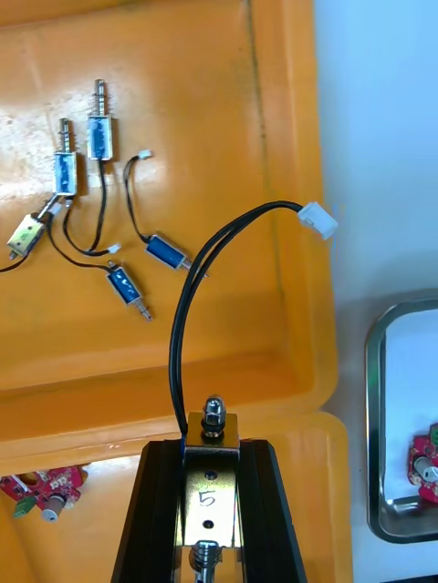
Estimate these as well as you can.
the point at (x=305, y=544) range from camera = 38 centimeters.
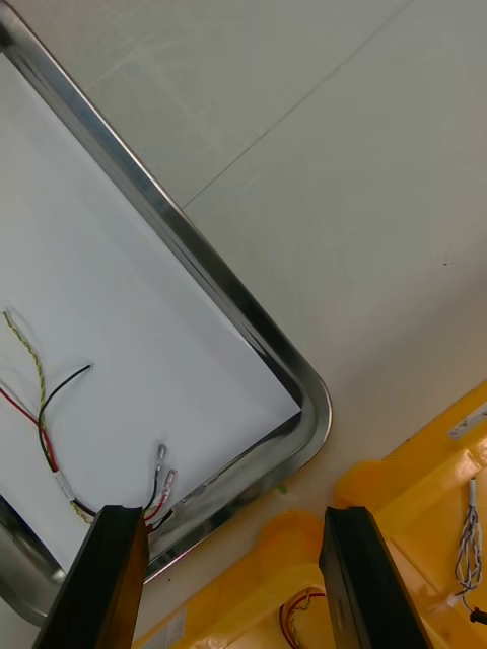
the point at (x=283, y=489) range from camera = 29 centimeters.
